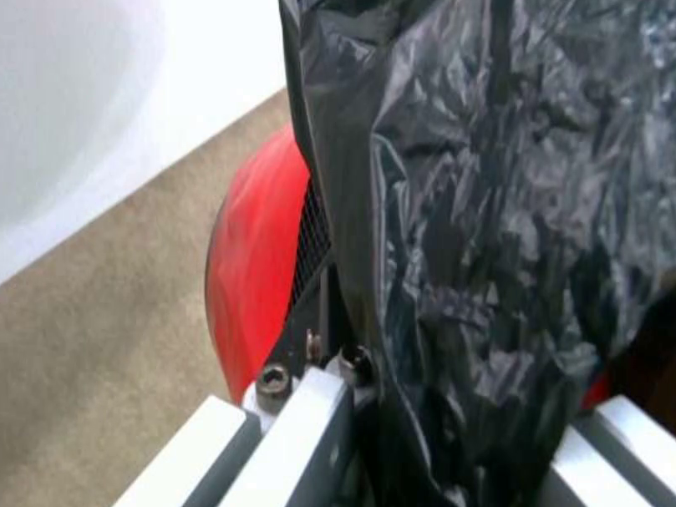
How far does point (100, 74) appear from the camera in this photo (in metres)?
0.359

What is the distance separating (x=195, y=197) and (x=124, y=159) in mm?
155

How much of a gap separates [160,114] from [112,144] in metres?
0.069

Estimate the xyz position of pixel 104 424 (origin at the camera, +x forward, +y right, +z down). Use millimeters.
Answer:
(448, -258, 142)

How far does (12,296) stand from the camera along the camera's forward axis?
45.2 centimetres

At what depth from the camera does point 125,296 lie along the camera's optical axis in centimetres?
52.0

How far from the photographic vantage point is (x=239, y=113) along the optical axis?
74.1cm

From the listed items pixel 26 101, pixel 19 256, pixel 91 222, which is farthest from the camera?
pixel 91 222

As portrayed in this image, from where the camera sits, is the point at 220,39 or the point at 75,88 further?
the point at 220,39

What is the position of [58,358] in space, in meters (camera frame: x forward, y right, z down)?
(0.453, -0.312, 0.088)

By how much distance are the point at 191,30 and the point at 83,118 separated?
130mm

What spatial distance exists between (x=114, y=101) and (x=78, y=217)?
0.149 meters

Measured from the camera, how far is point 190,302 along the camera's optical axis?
56.9 cm

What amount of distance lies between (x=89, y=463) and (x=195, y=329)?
172 millimetres

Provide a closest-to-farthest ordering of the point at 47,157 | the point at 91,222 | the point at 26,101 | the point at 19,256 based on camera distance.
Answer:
the point at 26,101, the point at 47,157, the point at 19,256, the point at 91,222

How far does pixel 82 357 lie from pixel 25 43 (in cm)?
27.7

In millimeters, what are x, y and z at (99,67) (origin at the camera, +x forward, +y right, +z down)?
(352, -207, -121)

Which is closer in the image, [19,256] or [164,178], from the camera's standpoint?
[19,256]

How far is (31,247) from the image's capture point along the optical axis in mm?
444

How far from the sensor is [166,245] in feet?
1.914

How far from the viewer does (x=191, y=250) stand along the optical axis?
60.4 centimetres

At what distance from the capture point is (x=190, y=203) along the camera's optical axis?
0.634 meters

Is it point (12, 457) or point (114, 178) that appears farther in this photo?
point (114, 178)
